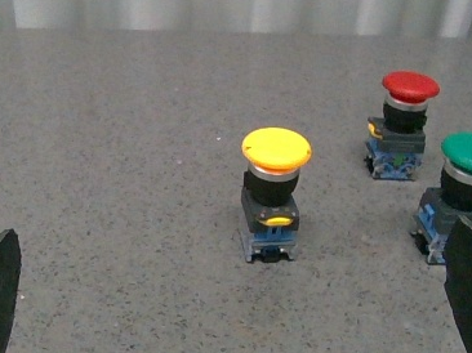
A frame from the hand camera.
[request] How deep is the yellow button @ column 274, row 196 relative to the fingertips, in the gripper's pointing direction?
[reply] 0.156 meters
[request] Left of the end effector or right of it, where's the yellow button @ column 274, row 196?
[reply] right
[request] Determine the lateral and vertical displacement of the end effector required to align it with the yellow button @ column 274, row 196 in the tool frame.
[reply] 0.046 meters right / 0.106 meters down
